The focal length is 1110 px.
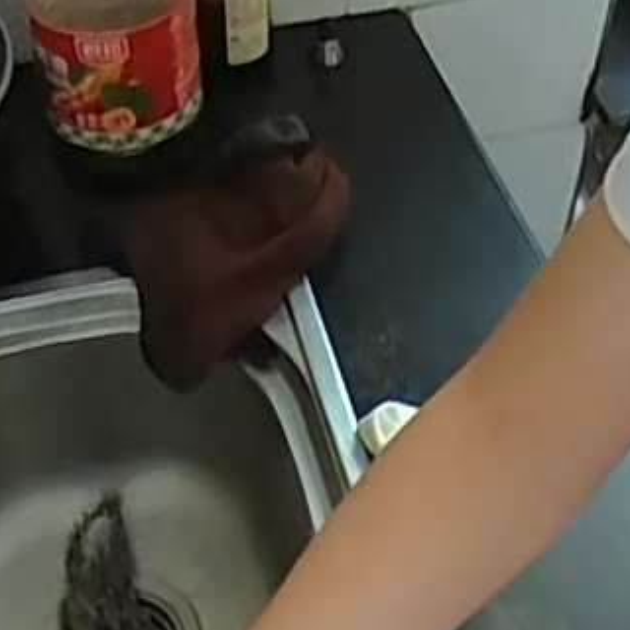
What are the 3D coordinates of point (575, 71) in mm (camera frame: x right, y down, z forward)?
(250, -233, 1060)

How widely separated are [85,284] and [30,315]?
4.0 cm

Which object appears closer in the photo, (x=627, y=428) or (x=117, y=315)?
(x=627, y=428)

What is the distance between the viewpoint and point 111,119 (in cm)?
73.1

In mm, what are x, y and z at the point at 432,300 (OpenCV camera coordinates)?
(74, -10, 707)

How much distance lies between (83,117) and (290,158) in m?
0.144

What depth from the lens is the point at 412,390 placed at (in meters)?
0.666

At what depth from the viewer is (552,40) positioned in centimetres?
103.4

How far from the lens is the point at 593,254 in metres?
0.380

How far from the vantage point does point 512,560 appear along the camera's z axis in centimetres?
42.3

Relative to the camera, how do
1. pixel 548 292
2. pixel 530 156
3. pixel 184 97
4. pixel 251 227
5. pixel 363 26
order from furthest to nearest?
pixel 530 156
pixel 363 26
pixel 184 97
pixel 251 227
pixel 548 292

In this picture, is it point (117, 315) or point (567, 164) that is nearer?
point (117, 315)

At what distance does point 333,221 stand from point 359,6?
0.875 feet

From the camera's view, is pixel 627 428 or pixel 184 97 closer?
pixel 627 428

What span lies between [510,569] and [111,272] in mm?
380

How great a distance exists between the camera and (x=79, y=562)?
76.3 cm

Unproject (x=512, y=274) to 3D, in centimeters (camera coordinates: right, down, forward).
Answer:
(12.6, -2.6, 71.4)

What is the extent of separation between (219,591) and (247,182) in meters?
0.297

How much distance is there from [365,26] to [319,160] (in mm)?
252

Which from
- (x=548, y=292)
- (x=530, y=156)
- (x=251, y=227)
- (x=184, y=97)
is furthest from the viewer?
(x=530, y=156)

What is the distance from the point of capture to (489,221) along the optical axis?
736 mm

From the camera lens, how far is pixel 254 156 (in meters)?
0.696

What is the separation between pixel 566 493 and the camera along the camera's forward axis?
41.3 cm
